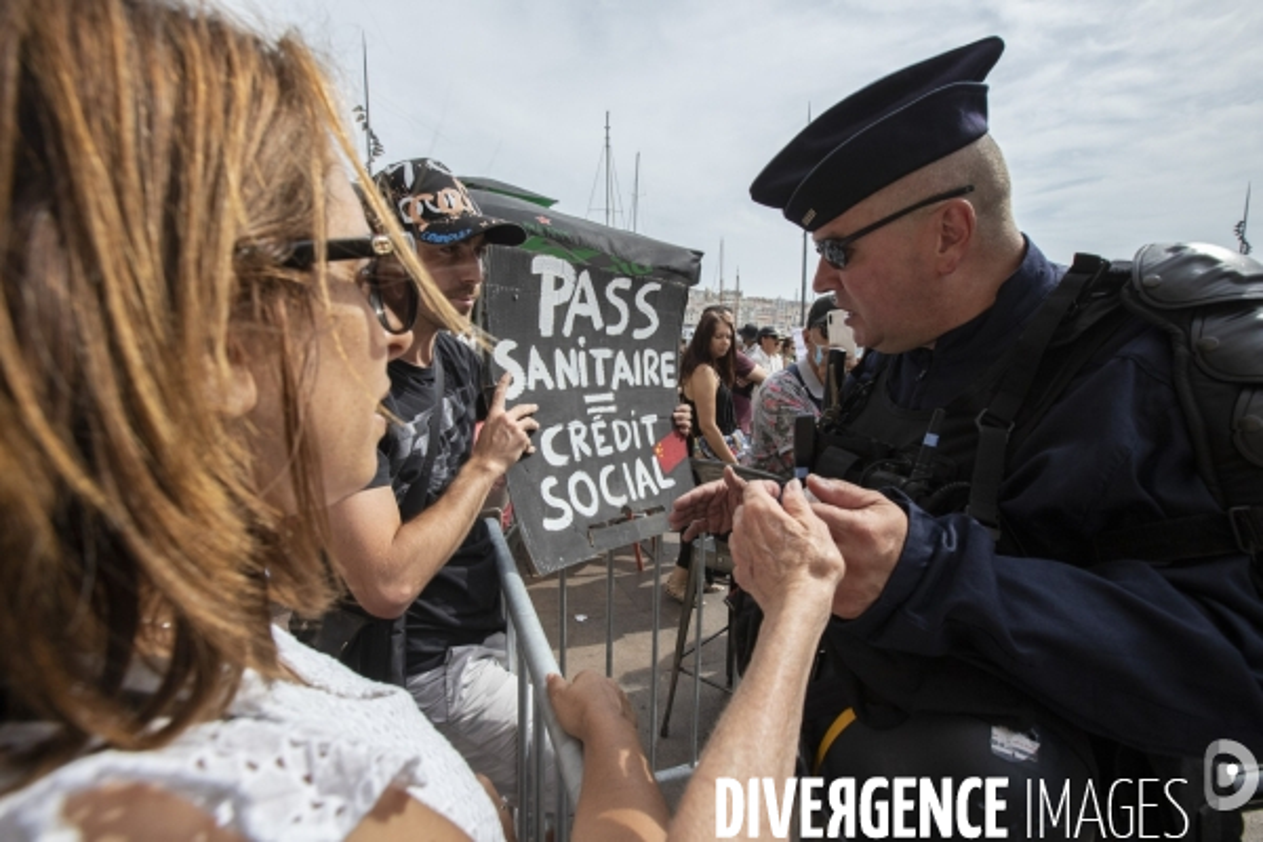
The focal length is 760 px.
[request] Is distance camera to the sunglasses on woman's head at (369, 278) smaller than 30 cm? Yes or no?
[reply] no
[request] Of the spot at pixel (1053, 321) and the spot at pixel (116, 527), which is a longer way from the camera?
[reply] It's the spot at pixel (1053, 321).
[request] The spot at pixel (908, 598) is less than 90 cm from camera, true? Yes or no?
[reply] yes
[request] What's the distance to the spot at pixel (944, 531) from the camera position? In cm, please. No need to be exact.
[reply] Around 67 cm.
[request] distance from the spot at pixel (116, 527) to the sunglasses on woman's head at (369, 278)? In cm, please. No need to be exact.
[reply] Looks like 24 cm.
